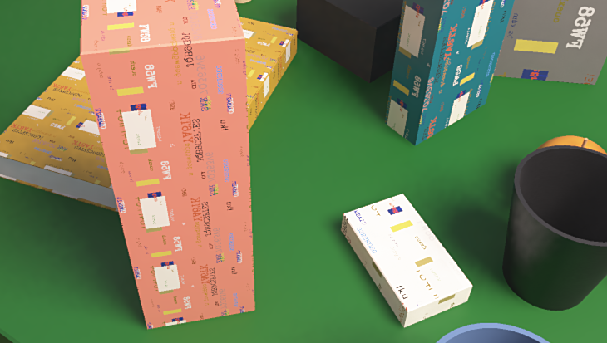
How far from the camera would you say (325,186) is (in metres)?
0.535

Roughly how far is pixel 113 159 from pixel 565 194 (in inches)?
12.11

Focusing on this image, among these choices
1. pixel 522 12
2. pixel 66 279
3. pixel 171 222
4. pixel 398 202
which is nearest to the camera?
pixel 171 222

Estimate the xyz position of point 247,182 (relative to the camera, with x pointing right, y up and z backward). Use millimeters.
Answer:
(-30, -6, -364)

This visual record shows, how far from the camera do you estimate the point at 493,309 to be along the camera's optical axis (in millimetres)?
459

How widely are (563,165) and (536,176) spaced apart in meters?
0.019

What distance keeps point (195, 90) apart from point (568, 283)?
0.882ft

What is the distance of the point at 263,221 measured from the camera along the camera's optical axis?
1.666ft

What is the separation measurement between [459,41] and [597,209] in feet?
0.523

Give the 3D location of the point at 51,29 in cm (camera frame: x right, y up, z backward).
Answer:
(-25.1, 14.1, -67.4)

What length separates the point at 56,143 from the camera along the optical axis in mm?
522

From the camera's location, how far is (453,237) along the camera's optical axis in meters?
0.502

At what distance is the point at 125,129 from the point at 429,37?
0.864ft

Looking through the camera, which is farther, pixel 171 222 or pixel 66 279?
pixel 66 279

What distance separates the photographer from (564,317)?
1.498 ft

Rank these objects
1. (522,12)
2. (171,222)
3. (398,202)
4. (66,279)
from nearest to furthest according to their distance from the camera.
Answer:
(171,222) < (66,279) < (398,202) < (522,12)

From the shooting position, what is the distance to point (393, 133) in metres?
0.581

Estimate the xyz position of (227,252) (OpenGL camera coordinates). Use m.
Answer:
(-0.045, -0.048, -0.403)

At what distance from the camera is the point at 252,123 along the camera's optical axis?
58.2cm

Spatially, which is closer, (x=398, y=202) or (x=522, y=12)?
(x=398, y=202)

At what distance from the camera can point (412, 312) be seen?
43.7cm

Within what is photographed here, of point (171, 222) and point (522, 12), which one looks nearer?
point (171, 222)

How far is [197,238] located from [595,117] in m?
0.398
